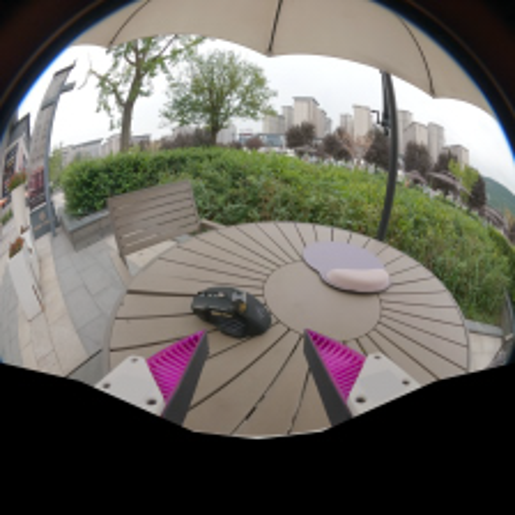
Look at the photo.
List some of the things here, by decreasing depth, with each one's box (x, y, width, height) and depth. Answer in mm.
1. wooden chair: [108, 182, 115, 85]; 950 mm
2. purple mouse pad: [303, 241, 86, 51]; 455 mm
3. black computer mouse: [191, 287, 80, 51]; 288 mm

